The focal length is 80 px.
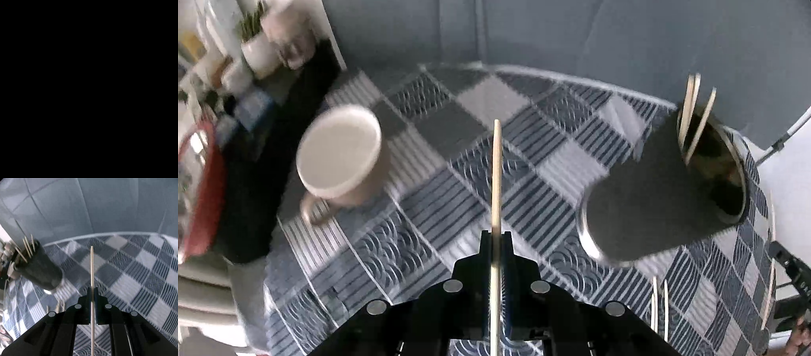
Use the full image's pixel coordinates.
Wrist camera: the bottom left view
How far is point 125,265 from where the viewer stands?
275mm

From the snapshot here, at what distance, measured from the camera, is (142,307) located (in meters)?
0.19

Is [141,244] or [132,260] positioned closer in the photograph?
[132,260]

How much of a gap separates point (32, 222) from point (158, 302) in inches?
24.79

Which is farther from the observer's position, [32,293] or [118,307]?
[32,293]

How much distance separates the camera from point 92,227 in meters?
0.36

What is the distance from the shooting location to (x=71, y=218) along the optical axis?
0.32m

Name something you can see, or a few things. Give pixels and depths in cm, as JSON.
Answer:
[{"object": "grey backdrop", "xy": [91, 208], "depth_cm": 27.4}]

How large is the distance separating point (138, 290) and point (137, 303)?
42 mm

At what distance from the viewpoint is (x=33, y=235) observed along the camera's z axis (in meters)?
0.40

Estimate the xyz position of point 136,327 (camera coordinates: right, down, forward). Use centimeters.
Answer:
(3.8, 4.8, 4.6)

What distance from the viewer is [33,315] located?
0.789ft

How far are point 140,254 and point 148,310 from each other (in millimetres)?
210

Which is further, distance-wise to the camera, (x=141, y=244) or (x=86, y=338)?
(x=141, y=244)

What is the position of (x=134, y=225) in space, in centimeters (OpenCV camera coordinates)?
(20.9, -19.2, 31.2)

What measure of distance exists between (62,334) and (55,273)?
0.741 ft

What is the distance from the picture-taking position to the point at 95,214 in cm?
29.7

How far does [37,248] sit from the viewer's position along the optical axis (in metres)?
0.18
